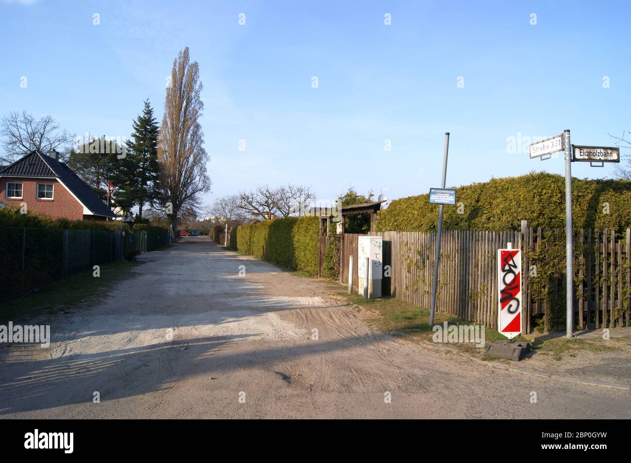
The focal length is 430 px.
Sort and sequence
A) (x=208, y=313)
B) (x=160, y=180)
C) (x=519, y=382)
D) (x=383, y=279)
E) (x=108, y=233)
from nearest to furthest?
(x=519, y=382), (x=208, y=313), (x=383, y=279), (x=108, y=233), (x=160, y=180)

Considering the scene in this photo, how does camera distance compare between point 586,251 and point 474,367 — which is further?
point 586,251

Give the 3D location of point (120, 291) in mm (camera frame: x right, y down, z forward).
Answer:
(-6258, 1933, 13766)

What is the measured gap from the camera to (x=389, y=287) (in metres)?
13.4

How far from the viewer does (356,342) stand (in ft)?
26.7

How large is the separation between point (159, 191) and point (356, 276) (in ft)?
144

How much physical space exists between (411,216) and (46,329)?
925 cm

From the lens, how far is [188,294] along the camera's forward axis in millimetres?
13570

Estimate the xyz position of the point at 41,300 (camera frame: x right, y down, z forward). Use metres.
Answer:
(-7.10, 1.80, 11.12)

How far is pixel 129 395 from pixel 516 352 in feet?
18.6

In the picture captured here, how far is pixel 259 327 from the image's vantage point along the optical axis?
918cm

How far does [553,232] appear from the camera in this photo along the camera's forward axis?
8.04m

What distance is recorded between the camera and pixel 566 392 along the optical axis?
17.8 feet

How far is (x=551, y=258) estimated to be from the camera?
8.00 m

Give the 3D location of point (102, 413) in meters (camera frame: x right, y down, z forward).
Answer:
(-2.27, 1.94, 4.55)

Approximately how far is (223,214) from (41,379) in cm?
7558

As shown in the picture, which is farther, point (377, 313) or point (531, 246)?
point (377, 313)

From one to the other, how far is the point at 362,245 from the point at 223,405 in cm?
931

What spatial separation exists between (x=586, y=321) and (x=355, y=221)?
11246 mm

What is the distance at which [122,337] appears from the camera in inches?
316

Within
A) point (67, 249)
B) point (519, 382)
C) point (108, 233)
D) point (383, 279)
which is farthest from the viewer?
point (108, 233)

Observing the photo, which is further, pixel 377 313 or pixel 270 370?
pixel 377 313

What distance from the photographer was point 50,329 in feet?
27.1
